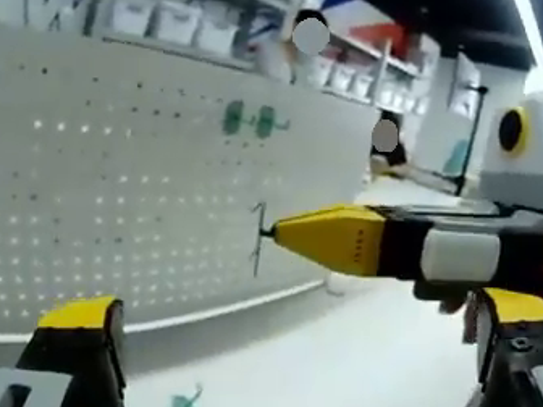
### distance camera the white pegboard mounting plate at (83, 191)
Approximately 330 mm.

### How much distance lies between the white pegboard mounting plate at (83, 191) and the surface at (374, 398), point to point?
Approximately 448 mm.

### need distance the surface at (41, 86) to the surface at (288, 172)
Approximately 357 mm.

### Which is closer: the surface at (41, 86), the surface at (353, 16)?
The surface at (41, 86).

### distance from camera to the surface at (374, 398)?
Approximately 413 mm.

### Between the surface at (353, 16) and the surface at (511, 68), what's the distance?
Approximately 2988 mm.

